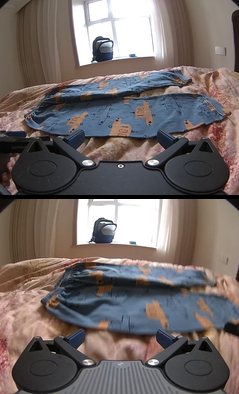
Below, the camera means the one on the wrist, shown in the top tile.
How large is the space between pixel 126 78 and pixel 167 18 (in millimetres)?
1497

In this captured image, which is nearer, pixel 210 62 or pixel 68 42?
pixel 210 62

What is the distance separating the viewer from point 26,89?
524 millimetres

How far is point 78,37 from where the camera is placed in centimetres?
165.3

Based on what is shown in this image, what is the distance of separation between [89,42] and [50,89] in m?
2.179

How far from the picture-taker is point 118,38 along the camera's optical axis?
213.9cm

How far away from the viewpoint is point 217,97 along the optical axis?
25.6 cm

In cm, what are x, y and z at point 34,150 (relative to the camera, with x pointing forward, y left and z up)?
(6.4, 7.1, -3.8)

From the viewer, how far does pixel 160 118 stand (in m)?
0.217

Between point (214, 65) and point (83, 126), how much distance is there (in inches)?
59.21

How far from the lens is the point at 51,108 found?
13.40 inches

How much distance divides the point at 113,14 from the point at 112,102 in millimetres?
2568

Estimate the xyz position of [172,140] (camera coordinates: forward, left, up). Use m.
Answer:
(0.092, -0.048, -0.034)

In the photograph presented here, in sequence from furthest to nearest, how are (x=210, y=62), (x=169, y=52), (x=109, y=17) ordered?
(x=109, y=17)
(x=169, y=52)
(x=210, y=62)

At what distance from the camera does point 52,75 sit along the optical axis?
1626mm

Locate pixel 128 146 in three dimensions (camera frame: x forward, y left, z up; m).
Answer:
(0.165, -0.011, -0.065)

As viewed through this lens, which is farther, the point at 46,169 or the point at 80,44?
the point at 80,44

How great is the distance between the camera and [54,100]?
0.356m

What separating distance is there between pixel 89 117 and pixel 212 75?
1.888 ft

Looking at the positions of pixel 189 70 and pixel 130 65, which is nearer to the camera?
pixel 189 70

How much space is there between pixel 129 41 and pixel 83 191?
8.263 ft

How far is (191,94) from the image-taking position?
280 millimetres

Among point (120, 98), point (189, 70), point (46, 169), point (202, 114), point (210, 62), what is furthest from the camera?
point (210, 62)
